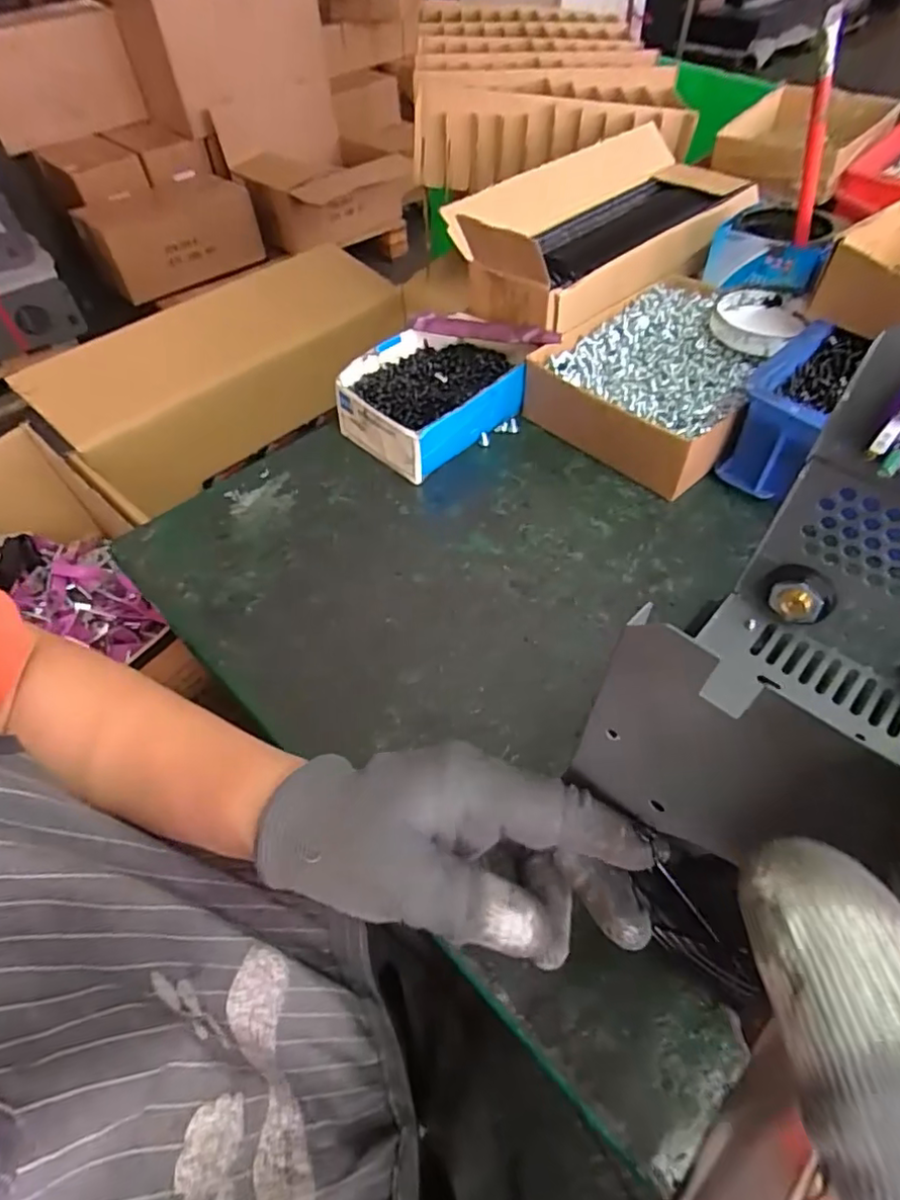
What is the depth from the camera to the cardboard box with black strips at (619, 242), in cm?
57.9
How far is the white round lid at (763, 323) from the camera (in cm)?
51.2
